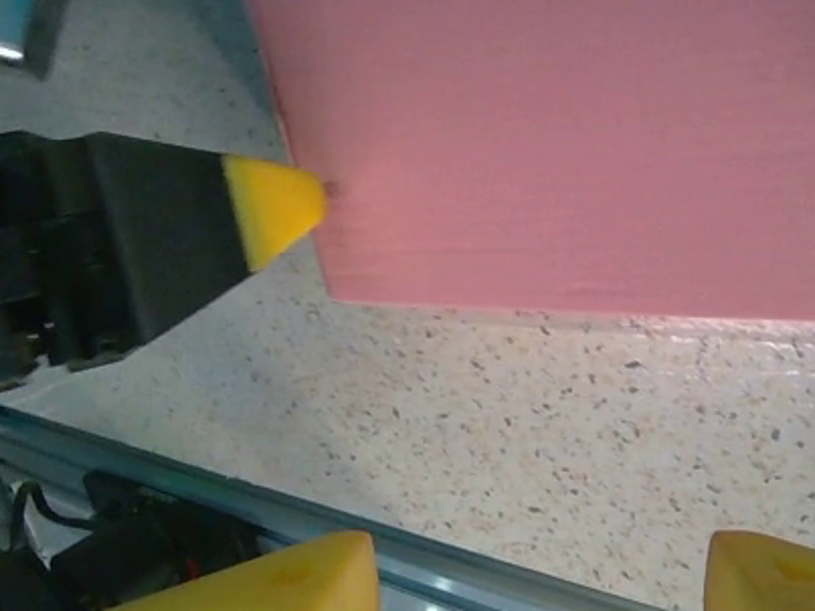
In the gripper's own frame, what is the left/right and up/down move toward the box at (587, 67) in mm?
Answer:
12 millimetres to the right and 33 millimetres up in the gripper's own frame.
Determine whether the aluminium rail is within 500 millimetres of the end-effector fingertips. Answer yes or no.
Answer:
Yes.
Along the viewing direction, how far away is the box in mm?
Answer:
About 193 millimetres.
